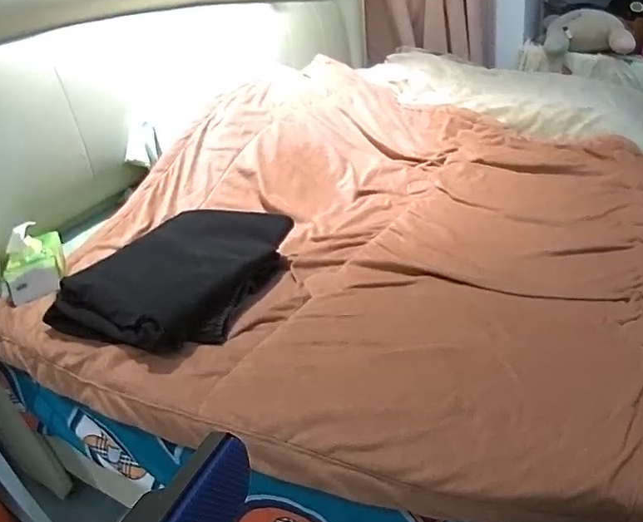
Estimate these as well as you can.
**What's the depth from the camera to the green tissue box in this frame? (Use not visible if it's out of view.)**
26.0 inches

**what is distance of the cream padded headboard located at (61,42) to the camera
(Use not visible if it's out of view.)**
31.9 inches

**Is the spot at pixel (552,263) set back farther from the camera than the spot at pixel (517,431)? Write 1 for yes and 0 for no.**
1

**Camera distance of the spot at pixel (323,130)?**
38.6 inches

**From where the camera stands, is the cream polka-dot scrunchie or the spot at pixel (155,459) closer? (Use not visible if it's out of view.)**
not visible

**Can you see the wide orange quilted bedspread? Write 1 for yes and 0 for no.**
1

